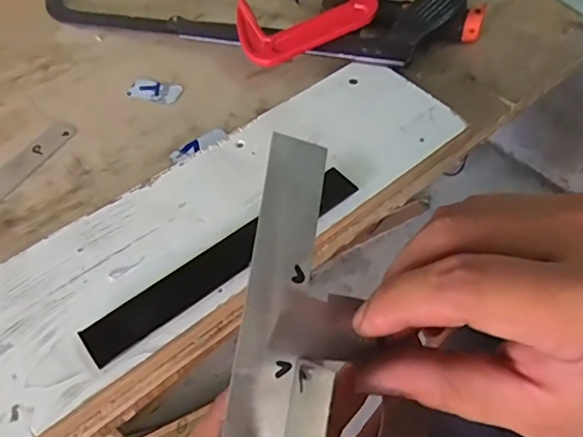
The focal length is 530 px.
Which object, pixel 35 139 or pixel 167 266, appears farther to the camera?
pixel 35 139

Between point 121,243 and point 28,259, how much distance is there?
60 millimetres

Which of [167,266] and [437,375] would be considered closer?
[437,375]

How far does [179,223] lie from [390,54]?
0.758 feet

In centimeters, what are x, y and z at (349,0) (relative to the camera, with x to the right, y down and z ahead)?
(5.3, -19.9, 48.0)

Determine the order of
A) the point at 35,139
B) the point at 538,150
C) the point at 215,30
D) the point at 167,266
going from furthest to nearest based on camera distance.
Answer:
the point at 538,150 → the point at 215,30 → the point at 35,139 → the point at 167,266

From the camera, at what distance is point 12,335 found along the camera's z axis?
1.078 ft

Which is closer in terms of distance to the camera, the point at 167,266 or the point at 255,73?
the point at 167,266

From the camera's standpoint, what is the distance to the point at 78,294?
0.34 meters

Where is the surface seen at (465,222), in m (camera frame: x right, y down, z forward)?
(0.058, 0.001, 0.175)

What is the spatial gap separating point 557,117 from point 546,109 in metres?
0.03

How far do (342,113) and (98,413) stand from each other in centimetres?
27.0

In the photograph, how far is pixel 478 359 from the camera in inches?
7.12

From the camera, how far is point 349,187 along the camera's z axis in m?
0.37

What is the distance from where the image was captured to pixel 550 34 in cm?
49.5

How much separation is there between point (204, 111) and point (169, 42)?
100mm

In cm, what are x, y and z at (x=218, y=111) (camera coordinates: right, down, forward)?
(-6.2, -9.2, 45.9)

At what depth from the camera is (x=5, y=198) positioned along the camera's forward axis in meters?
0.41

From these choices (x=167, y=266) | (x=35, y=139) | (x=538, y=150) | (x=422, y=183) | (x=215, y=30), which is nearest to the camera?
(x=167, y=266)

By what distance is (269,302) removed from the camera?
19.2cm

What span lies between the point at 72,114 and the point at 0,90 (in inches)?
3.21

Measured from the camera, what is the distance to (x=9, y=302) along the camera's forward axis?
34.1cm

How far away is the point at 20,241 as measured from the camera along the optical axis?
0.39m
